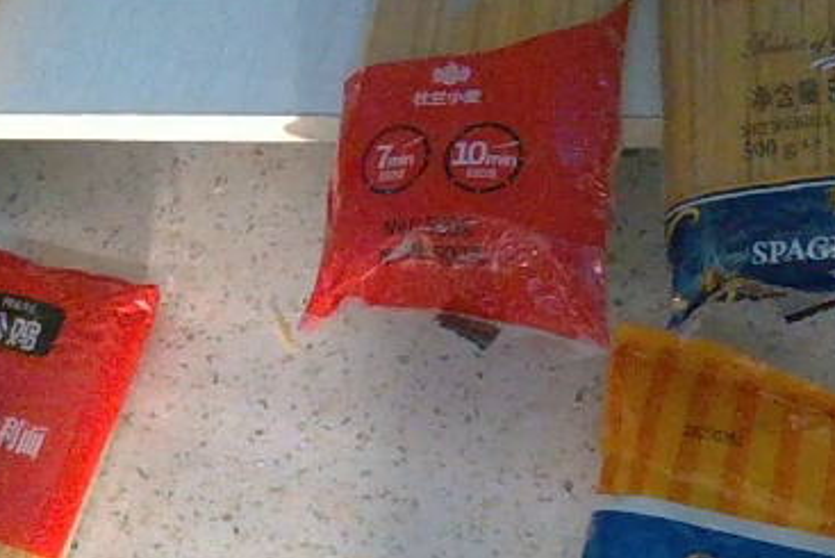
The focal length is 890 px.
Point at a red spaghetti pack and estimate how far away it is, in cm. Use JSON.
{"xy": [481, 110], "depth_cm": 23.9}
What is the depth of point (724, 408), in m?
0.258
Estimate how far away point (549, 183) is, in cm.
22.8
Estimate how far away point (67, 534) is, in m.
0.309
